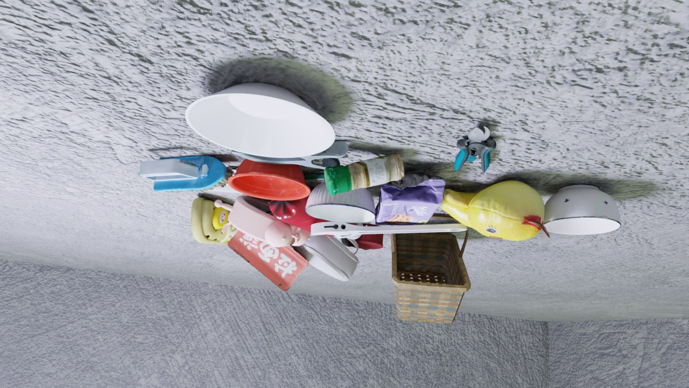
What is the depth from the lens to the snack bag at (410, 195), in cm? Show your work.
Edges: (379, 197), (443, 197)
True span across the line of sight ≈ 10.6 cm
Span in pixels = 443 - 379 = 64 px
Focal length ≈ 490 px
Depth = focal length · true span / span in pixels = 490 · 10.6 / 64 = 81.2 cm
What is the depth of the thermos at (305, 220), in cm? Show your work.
Edges: (269, 205), (366, 192)
True span across the line of sight ≈ 18.7 cm
Span in pixels = √((366 - 269)² + (205 - 192)²) = 98 px
Depth = focal length · true span / span in pixels = 490 · 18.7 / 98 = 93.5 cm
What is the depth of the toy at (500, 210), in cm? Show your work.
Edges: (443, 210), (541, 197)
True span across the line of sight ≈ 16.0 cm
Span in pixels = √((541 - 443)² + (210 - 197)²) = 99 px
Depth = focal length · true span / span in pixels = 490 · 16.0 / 99 = 79.2 cm
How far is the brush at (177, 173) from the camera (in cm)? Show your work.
Edges: (139, 175), (226, 170)
True span across the line of sight ≈ 14.0 cm
Span in pixels = √((226 - 139)² + (175 - 170)²) = 87 px
Depth = focal length · true span / span in pixels = 490 · 14.0 / 87 = 78.9 cm
